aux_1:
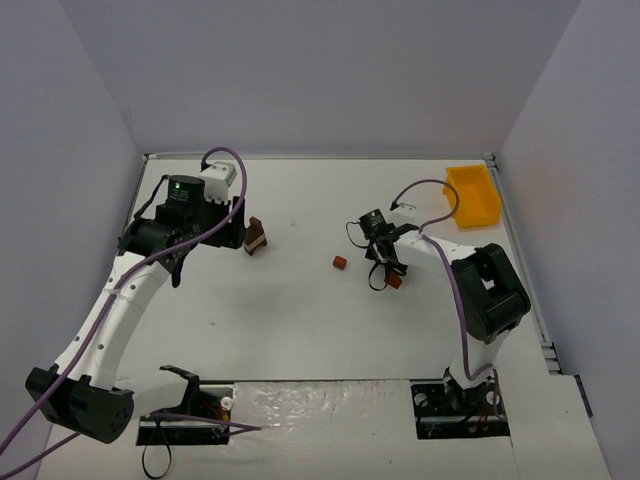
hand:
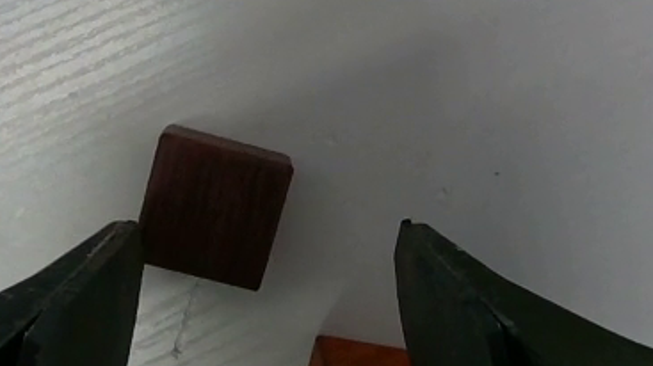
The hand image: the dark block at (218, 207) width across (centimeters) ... 3
